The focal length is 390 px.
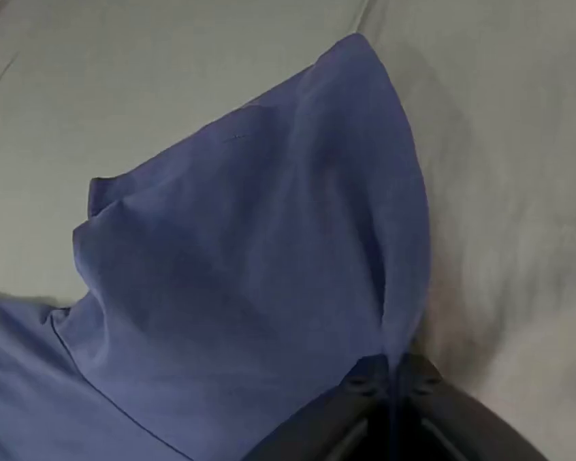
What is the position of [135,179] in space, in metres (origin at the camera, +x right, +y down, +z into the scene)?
(-0.084, -0.026, 0.202)

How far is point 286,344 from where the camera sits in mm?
145

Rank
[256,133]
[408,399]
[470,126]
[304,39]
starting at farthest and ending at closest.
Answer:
[304,39]
[256,133]
[470,126]
[408,399]

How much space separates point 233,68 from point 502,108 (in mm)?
150

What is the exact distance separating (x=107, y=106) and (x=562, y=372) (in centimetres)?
29.7

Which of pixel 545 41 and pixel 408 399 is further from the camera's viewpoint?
pixel 545 41

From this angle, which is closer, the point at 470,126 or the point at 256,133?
the point at 470,126

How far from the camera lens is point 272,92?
0.187 meters

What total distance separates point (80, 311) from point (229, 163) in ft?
0.367

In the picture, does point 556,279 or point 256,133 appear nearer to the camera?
point 556,279

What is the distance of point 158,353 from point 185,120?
12.3 cm

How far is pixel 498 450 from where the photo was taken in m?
0.059

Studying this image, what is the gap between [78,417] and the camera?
177 millimetres

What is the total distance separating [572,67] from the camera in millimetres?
137

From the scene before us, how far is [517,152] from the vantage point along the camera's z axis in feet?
0.441

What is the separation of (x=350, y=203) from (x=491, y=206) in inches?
2.15

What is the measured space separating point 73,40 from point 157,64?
18.1 centimetres

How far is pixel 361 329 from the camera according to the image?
13.3 cm

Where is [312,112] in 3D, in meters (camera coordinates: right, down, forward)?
(0.009, -0.050, 0.161)

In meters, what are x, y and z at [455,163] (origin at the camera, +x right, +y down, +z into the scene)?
(0.067, -0.027, 0.143)

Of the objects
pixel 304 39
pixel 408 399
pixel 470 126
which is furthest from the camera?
pixel 304 39

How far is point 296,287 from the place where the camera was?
0.485 feet

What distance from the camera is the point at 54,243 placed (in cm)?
21.8
